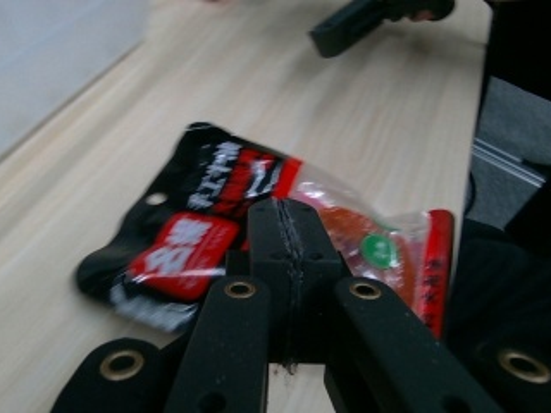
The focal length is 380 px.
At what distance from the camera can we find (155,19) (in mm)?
263

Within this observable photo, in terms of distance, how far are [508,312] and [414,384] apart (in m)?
0.27

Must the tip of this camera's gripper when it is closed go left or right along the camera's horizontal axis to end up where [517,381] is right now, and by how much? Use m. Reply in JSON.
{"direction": "right", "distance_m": 0.033}

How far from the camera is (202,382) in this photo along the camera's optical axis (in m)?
0.05

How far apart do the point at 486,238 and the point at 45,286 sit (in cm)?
32.0

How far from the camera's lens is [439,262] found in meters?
0.18

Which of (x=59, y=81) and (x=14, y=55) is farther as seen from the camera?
(x=59, y=81)

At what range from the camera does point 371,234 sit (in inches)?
6.89

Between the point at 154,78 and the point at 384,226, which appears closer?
the point at 384,226

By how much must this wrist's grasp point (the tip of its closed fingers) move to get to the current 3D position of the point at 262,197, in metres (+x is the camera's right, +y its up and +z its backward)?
(-0.007, 0.012, -0.072)

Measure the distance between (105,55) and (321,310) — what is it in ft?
0.67

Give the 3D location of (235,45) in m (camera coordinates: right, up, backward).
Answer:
(-0.029, 0.116, -0.267)

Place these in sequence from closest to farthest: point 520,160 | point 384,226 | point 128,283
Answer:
point 128,283 < point 384,226 < point 520,160

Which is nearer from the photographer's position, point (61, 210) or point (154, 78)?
point (61, 210)

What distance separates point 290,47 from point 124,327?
0.23m

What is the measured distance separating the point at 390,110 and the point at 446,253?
0.12 metres

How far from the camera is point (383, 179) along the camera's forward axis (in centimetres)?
22.8

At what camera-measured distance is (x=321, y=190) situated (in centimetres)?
19.9

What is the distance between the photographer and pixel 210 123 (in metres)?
0.21

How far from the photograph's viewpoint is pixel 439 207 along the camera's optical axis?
22.6cm

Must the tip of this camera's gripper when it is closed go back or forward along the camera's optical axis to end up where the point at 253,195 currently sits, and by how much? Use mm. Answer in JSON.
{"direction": "forward", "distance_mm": 71}

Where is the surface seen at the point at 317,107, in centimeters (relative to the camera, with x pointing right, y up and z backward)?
(2.7, 6.5, -25.0)

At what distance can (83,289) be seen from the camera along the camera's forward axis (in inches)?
5.74

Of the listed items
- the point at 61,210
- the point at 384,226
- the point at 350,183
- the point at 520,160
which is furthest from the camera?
the point at 520,160

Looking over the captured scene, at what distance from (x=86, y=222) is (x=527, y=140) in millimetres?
1560

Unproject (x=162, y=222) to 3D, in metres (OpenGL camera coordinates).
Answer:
(-0.052, -0.008, -0.168)

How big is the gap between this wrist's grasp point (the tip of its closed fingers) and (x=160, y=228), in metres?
0.07
